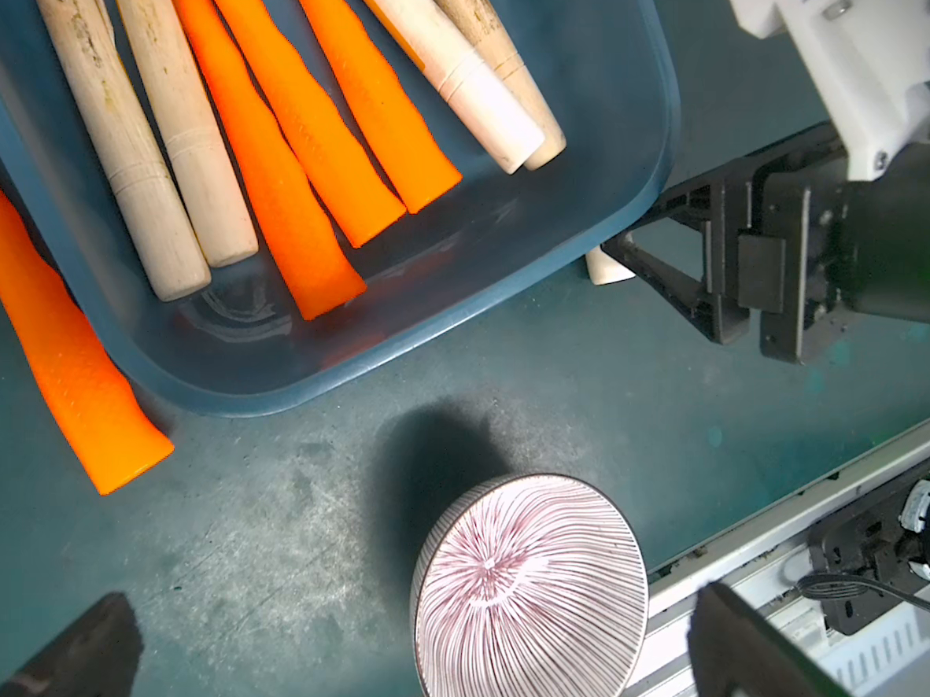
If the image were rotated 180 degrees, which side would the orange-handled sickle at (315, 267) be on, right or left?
Right
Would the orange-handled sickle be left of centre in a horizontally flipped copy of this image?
No
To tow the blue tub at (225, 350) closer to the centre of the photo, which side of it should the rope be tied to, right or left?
Right
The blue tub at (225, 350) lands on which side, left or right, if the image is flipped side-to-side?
Right
